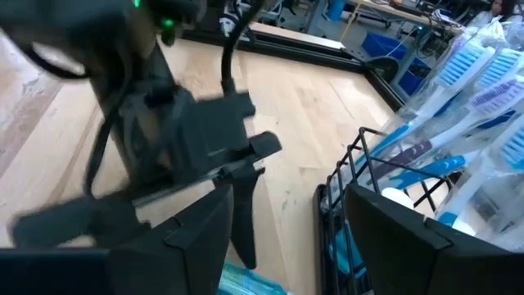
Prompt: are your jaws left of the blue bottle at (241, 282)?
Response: No

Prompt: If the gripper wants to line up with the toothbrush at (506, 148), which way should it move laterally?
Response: Right

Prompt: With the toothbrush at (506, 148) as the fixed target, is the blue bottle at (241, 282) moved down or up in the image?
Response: Up

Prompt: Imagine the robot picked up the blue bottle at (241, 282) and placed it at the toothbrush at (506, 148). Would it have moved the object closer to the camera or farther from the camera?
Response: Closer

